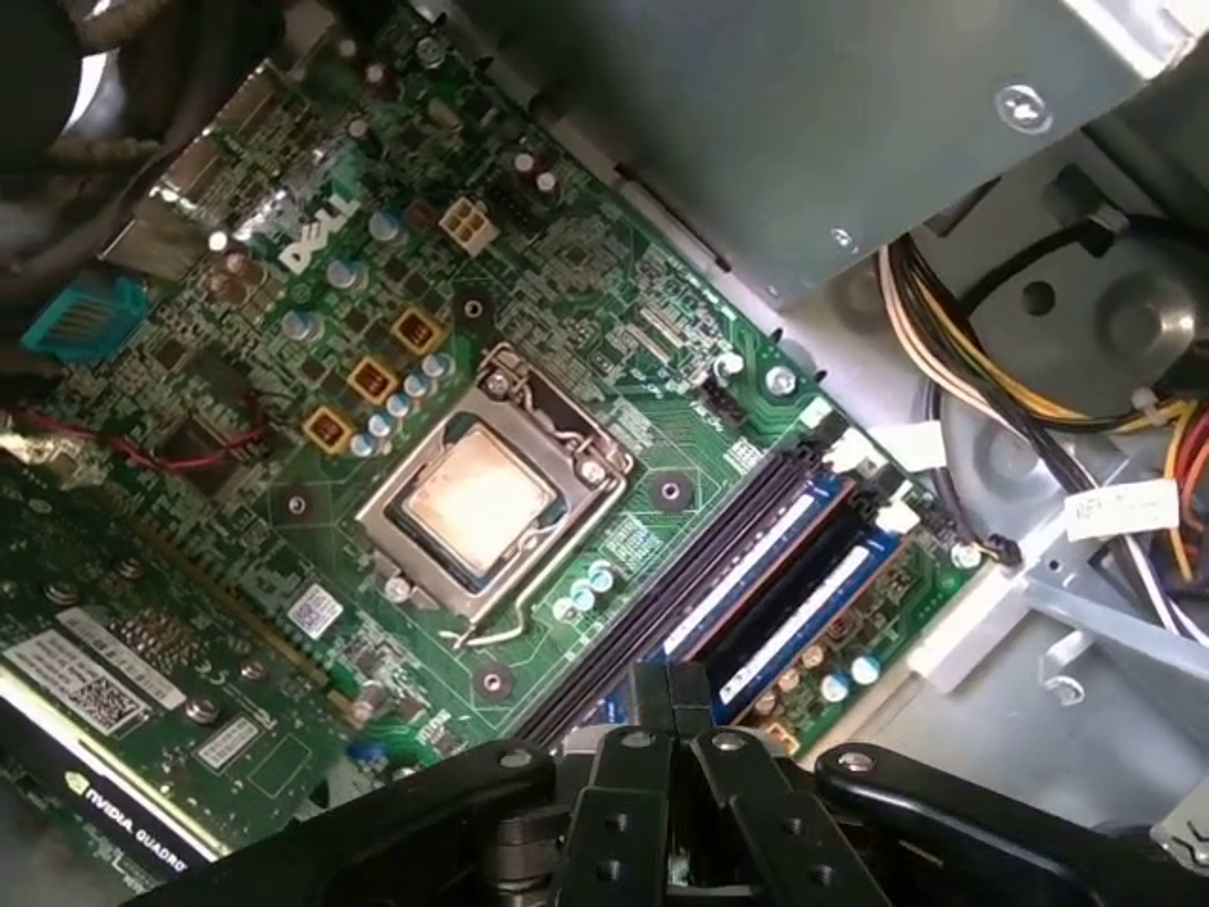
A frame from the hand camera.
Query: Looking at the gripper camera image, is the processor socket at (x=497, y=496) narrower than 13 centimeters?
Result: yes
Query: what's the camera-frame offset from the processor socket at (x=497, y=496) to the green motherboard at (x=505, y=405) (left/right, up/down, forward/back)?
Result: right by 0.2 centimeters, up by 2.5 centimeters, back by 0.1 centimeters
